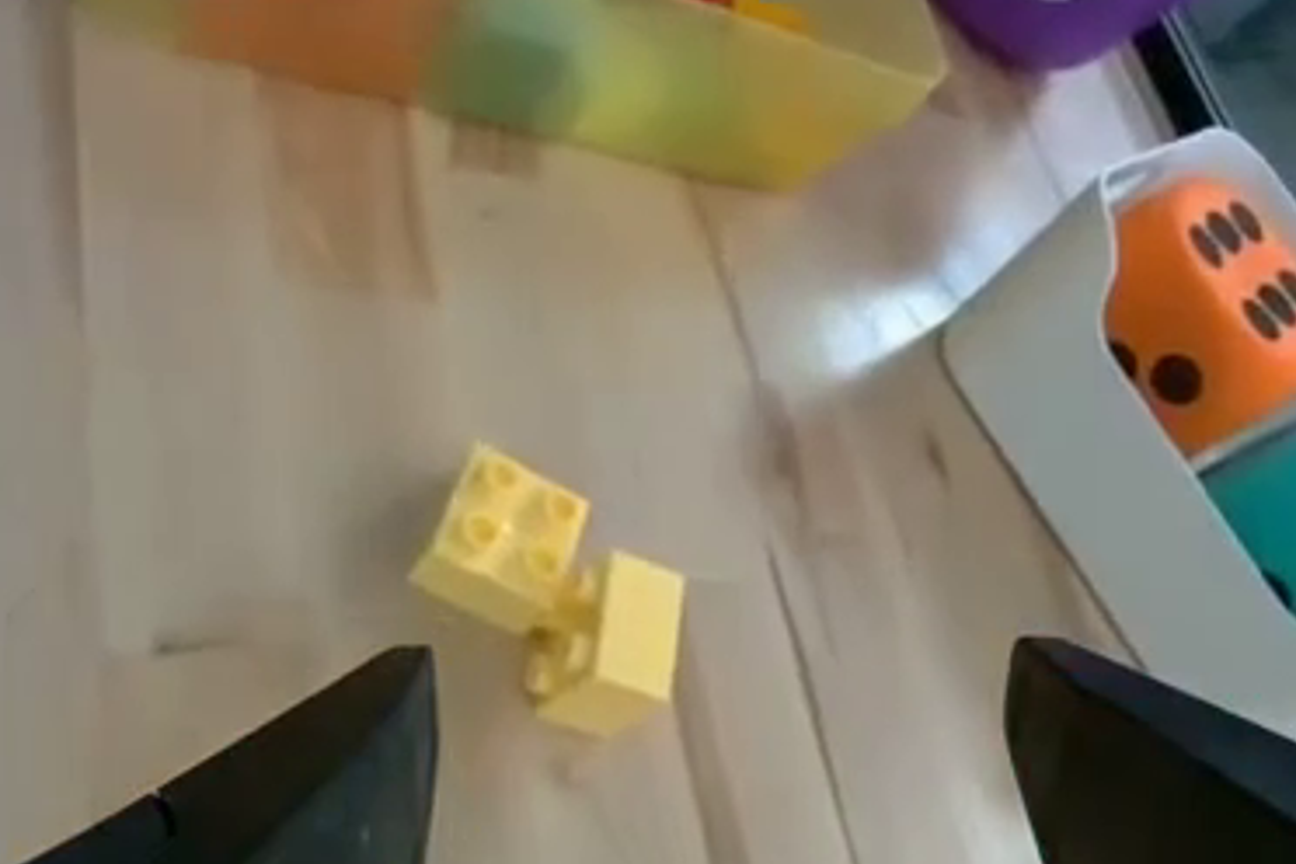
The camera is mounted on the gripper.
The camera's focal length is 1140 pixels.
Question: In the picture, if the orange die near (1217, 325) slid a little to the left, would the sideways gap between the orange die near (1217, 325) and the pale yellow block near (513, 524) widen?
Answer: no

Question: If the orange die near (1217, 325) were laid flat and centered on top of the pale yellow block near (513, 524), would it overhang the edges?
Answer: yes

Question: If this shot were displayed unmirrored, unlike a selfie preview, is the pale yellow block near (513, 524) on the right or left of the orange die near (1217, 325)?
Answer: left

Question: Would it be wrong to call the orange die near (1217, 325) the smaller one compared with the pale yellow block near (513, 524)?
Answer: yes

